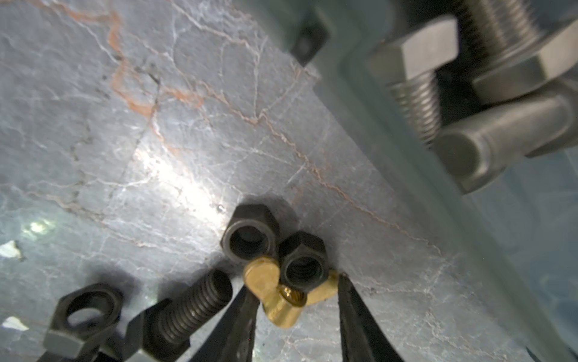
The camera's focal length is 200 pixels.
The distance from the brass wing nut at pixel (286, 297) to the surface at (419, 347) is 9.9cm.
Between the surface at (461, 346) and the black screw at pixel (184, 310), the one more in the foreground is the black screw at pixel (184, 310).
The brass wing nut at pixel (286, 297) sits 8.6cm from the camera.
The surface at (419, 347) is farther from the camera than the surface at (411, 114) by 6.0cm.
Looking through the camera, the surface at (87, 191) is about 8.0cm away.
